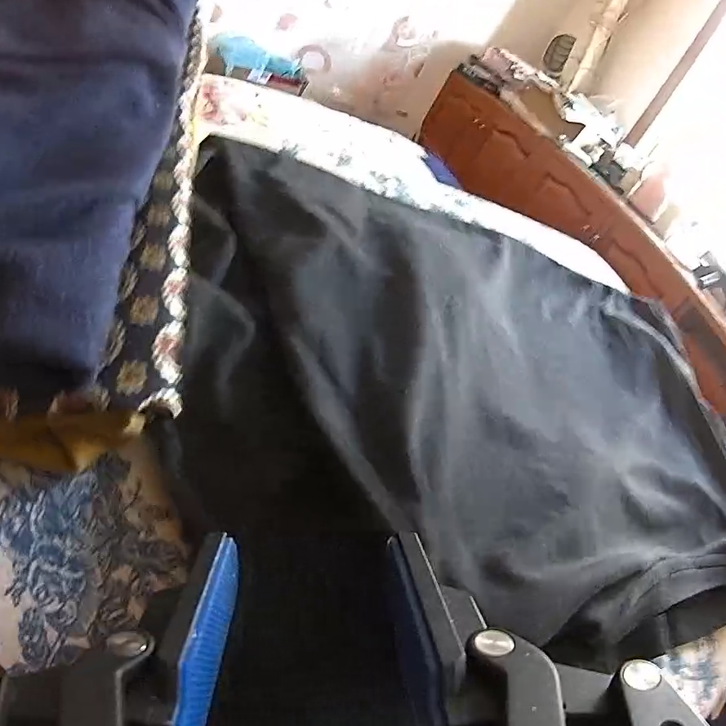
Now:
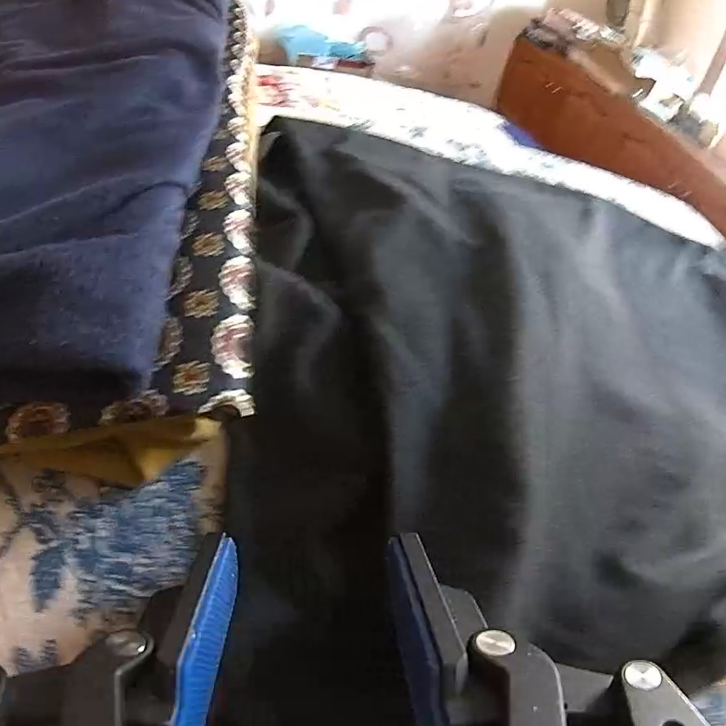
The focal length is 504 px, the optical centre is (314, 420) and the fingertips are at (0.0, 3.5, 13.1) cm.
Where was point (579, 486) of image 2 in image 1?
[470, 497]
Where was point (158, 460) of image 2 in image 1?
[89, 452]
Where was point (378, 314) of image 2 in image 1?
[295, 332]
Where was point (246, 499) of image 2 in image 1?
[176, 494]
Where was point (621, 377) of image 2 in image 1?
[514, 404]
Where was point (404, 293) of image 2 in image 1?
[319, 315]
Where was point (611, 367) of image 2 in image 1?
[506, 394]
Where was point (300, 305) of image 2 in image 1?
[223, 317]
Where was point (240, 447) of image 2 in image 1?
[169, 446]
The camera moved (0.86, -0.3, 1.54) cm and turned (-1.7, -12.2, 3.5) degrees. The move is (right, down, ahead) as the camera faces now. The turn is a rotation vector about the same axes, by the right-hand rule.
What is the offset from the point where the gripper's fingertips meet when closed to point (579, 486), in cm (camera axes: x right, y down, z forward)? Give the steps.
Match in image 1: (470, 497)
Lens distortion: too large to triangulate
Depth: about 14.8 cm
Right of the camera: about 8.7 cm
Down from the camera: about 2.1 cm
From the fingertips = (right, down, depth) - fingertips = (8.7, 2.1, 14.8) - (0.0, 3.5, 13.1) = (8.7, -1.4, 1.7) cm
Between the fingers? no
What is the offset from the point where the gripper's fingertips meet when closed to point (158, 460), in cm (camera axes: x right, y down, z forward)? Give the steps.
Match in image 1: (89, 452)
Lens distortion: too large to triangulate
Depth: about 14.0 cm
Right of the camera: about -4.5 cm
Down from the camera: about 1.1 cm
From the fingertips = (right, down, depth) - fingertips = (-4.5, 1.1, 14.0) - (0.0, 3.5, 13.1) = (-4.5, -2.4, 0.9) cm
Between the fingers? no
